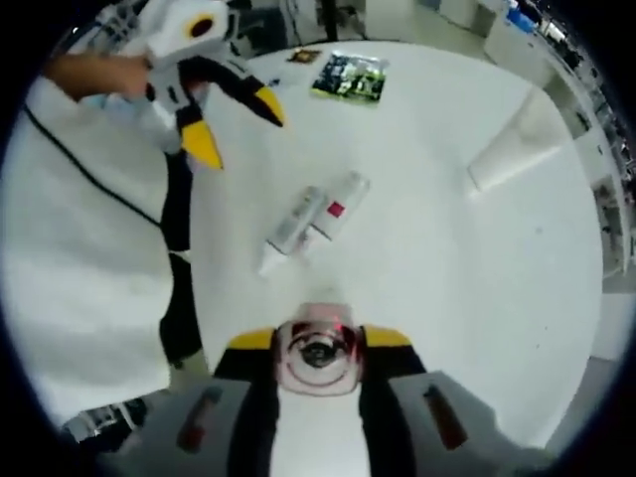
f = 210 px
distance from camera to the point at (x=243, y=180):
27.5 centimetres
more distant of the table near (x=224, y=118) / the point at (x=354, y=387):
The table near (x=224, y=118)
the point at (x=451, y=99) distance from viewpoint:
26.8 centimetres
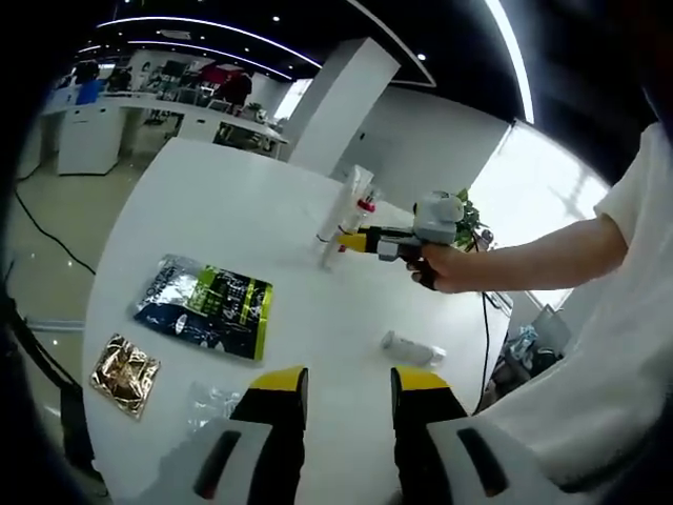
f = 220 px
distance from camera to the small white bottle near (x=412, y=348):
30.9 centimetres
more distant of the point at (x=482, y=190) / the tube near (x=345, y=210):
The point at (x=482, y=190)
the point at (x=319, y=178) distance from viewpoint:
105.4 centimetres
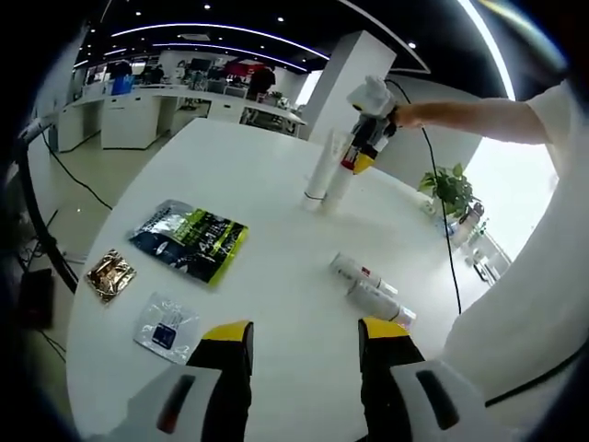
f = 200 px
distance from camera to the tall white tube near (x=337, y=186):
40.1 centimetres
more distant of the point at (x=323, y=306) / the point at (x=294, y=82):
The point at (x=294, y=82)
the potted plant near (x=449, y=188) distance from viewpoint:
84.6 centimetres
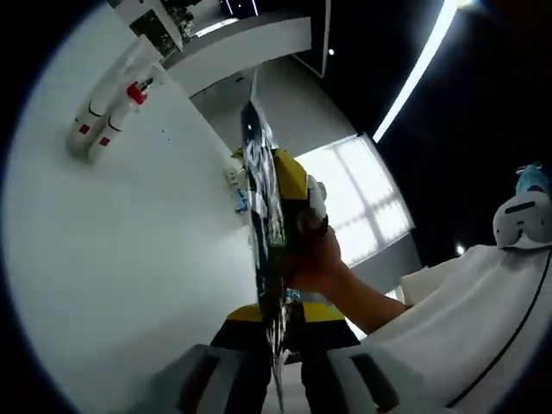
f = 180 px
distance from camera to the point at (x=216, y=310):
35.3 centimetres
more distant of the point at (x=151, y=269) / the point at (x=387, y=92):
The point at (x=387, y=92)
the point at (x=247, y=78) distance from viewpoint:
259.6 centimetres
